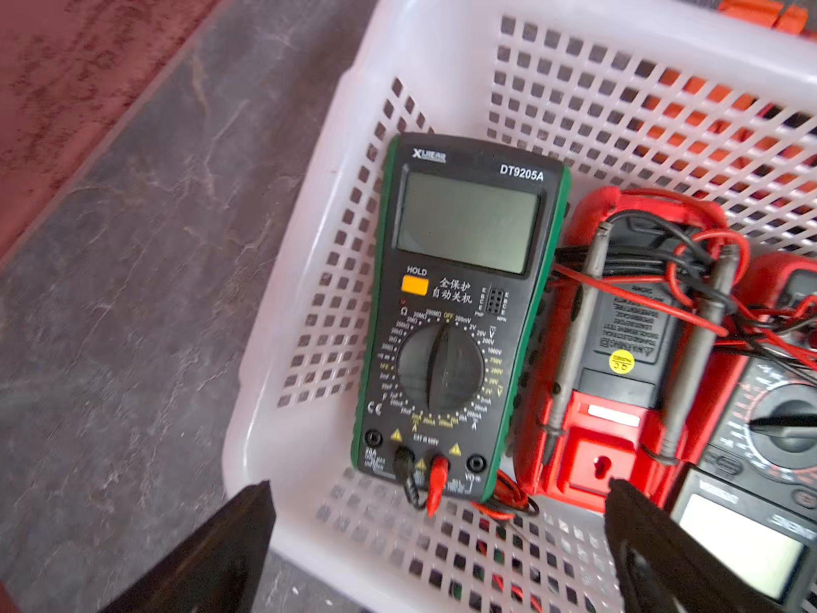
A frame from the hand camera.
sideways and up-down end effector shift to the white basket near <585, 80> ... 7.2 centimeters to the right; 10.3 centimeters up
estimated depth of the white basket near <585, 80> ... 16.5 centimeters
